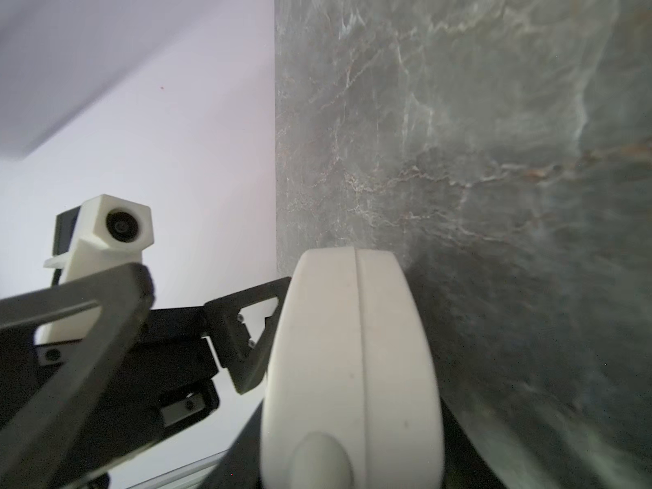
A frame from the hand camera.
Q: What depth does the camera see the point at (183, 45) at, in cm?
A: 34.0 centimeters
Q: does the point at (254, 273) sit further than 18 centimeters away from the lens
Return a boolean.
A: True
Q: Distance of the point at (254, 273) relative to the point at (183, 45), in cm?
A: 29.6 centimeters
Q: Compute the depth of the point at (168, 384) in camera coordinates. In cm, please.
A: 17.5 centimeters
